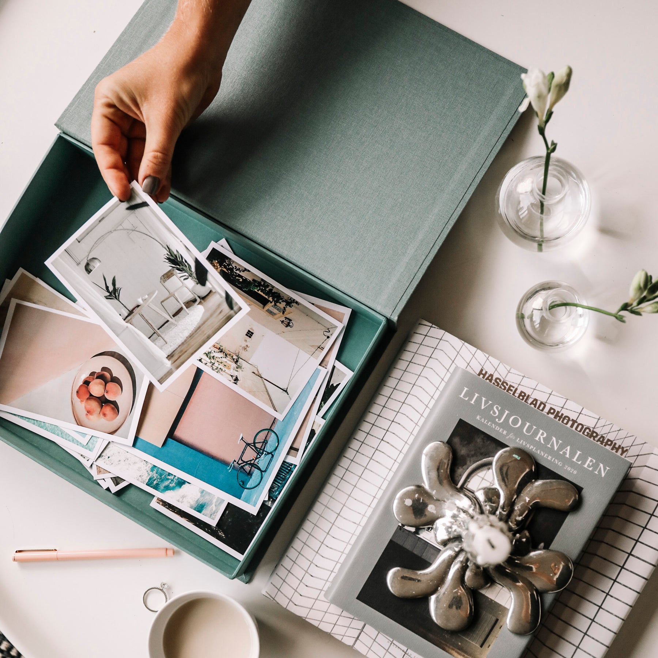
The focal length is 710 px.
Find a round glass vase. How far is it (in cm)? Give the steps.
Position in the image: (541, 206)
Opposite edges: (500, 225), (586, 181)
Size in pixels = √((586 − 500)² + (225 − 181)²) = 97 px
True size ≈ 8.3 cm
Depth = focal length × true size ÷ size in pixels = 710 × 8.3 ÷ 97 = 60.8 cm
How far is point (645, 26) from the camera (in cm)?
63.1
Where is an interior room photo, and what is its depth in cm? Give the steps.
Position in the image: (145, 287)
Opposite edges: (89, 226), (200, 346)
Size in pixels = √((200 − 89)² + (346 − 226)²) = 163 px
True size ≈ 13.8 cm
Depth = focal length × true size ÷ size in pixels = 710 × 13.8 ÷ 163 = 60.1 cm
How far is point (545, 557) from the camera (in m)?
0.545
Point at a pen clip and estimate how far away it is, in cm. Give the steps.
Position in the image: (36, 550)
Opposite edges: (14, 551), (56, 549)
Size in pixels = √((56 − 14)² + (551 − 549)²) = 42 px
True size ≈ 3.9 cm
Depth = focal length × true size ÷ size in pixels = 710 × 3.9 ÷ 42 = 65.9 cm
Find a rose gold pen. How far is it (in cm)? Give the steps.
Position in the image: (87, 555)
Opposite edges: (12, 556), (173, 552)
Size in pixels = √((173 − 12)² + (556 − 552)²) = 161 px
True size ≈ 14.6 cm
Depth = focal length × true size ÷ size in pixels = 710 × 14.6 ÷ 161 = 64.4 cm
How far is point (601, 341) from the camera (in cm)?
62.7
